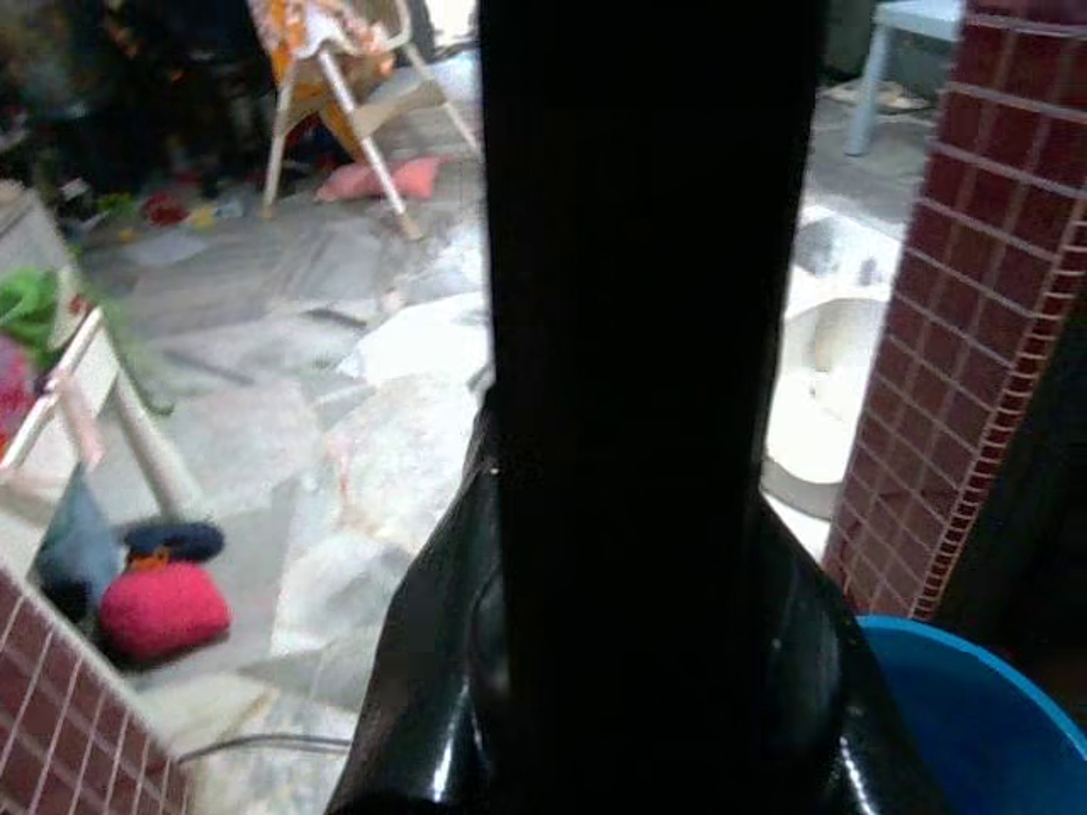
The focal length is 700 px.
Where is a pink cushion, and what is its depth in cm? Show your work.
Position in the image: (160, 612)
Endpoints: (148, 570), (176, 650)
Apparent span = √((176 − 148)² + (650 − 570)²) = 85 px
True span ≈ 12.2 cm
Depth = focal length × true span / apparent span = 700 × 12.2 / 85 = 100.5 cm
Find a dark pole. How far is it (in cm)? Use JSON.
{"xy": [647, 136], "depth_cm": 5.3}
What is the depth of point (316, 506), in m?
1.190
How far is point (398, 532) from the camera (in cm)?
112.6
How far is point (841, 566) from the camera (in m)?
0.914
